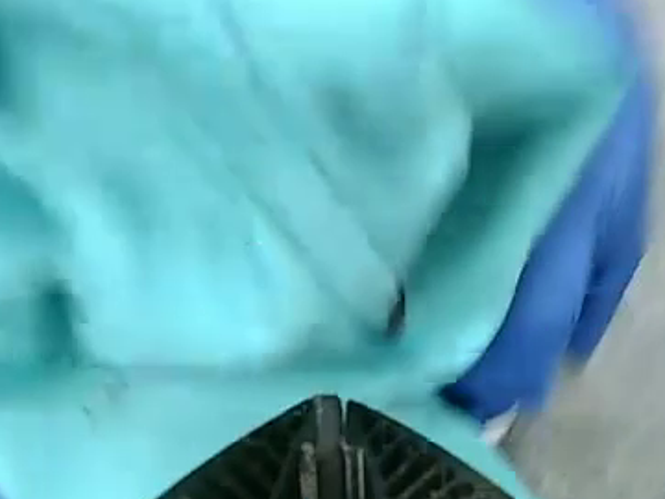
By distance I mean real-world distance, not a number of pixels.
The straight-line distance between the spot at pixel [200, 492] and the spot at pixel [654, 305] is 17 centimetres.
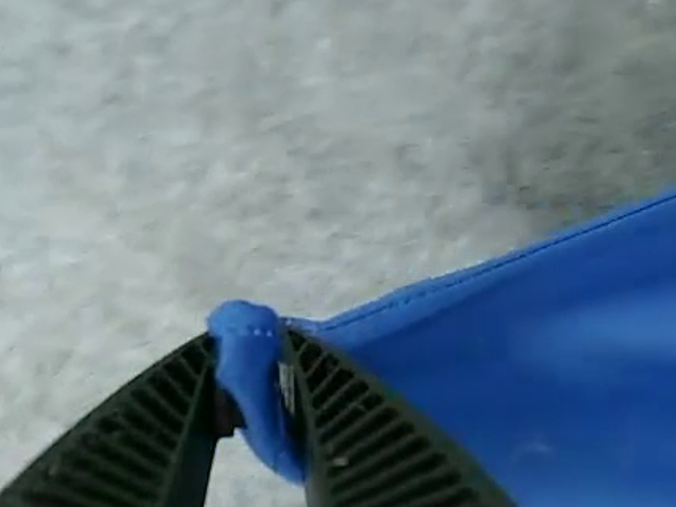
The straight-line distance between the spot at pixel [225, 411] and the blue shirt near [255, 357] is 1 centimetre.
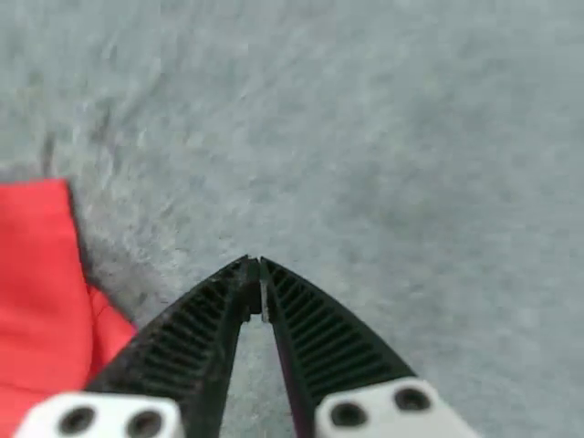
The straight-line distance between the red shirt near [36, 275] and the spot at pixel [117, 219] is 4 centimetres.
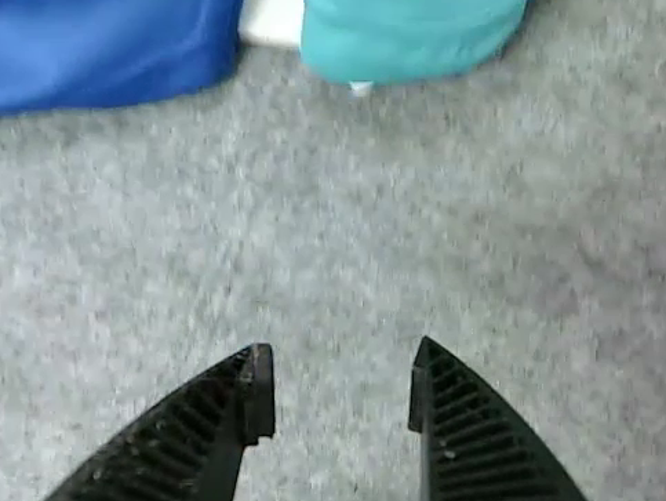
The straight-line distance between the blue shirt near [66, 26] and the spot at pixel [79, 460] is 16 centimetres.
